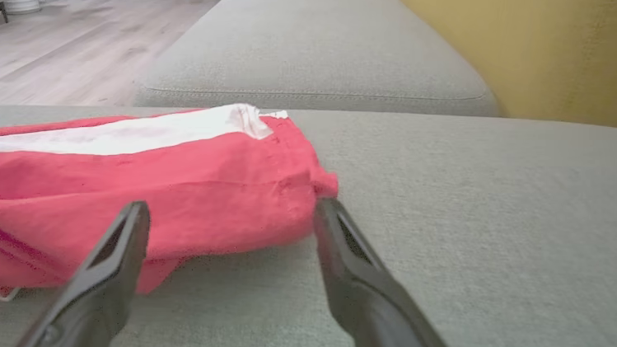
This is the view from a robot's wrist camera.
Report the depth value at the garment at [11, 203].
The depth is 6.1 inches.
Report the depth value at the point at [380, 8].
The depth is 40.0 inches.
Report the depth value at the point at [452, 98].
The depth is 24.9 inches.
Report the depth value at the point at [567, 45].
The depth is 22.5 inches.
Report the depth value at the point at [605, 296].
The depth is 9.8 inches.
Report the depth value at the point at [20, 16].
The depth is 102.0 inches.
